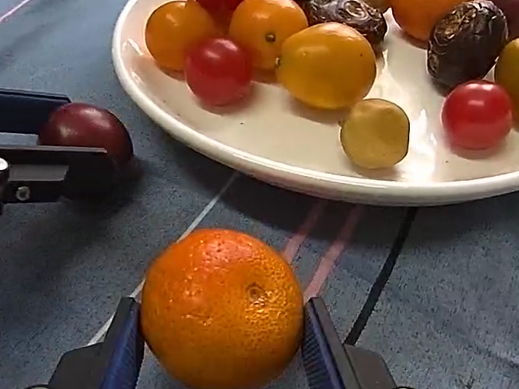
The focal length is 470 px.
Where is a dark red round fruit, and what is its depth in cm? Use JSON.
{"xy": [218, 64], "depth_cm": 19.6}
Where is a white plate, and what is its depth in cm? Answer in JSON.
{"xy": [287, 144], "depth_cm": 19.1}
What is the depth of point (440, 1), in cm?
20.2
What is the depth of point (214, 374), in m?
0.106
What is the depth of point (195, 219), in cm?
18.1
